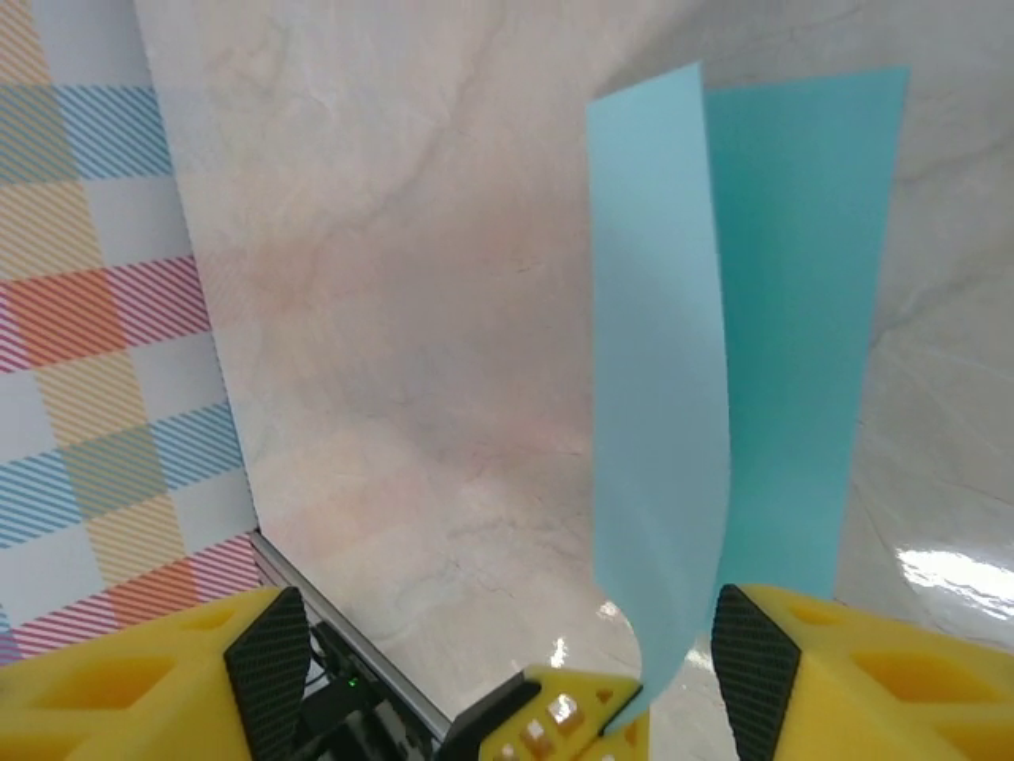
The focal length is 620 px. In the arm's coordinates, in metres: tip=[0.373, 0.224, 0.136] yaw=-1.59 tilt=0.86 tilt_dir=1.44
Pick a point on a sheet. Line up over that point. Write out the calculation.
Sheet: pixel (658, 365)
Going straight down, the gripper lands at: (858, 395)
Error right in the picture ~ -0.064 m
Error up in the picture ~ -0.008 m (as if seen from straight overhead; perspective puts the point's pixel above the landing spot)
Picture right, in the arm's axes = (cos(yaw), sin(yaw)) = (cos(-1.59), sin(-1.59)) = (-0.019, -1.000)
Picture up, in the arm's axes = (-sin(yaw), cos(yaw)) = (1.000, -0.019)
Move = error right * picture right + error up * picture up = -0.064 * (-0.019, -1.000) + (-0.008) * (1.000, -0.019) = (-0.007, 0.064) m
New position = tip + move = (0.373, 0.224) + (-0.007, 0.064) = (0.366, 0.288) m
Distance to move = sqrt((-0.007)**2 + 0.064**2) = 0.064 m
Lined up before moving (within 0.02 m)? 0.064 >= 0.02, so no
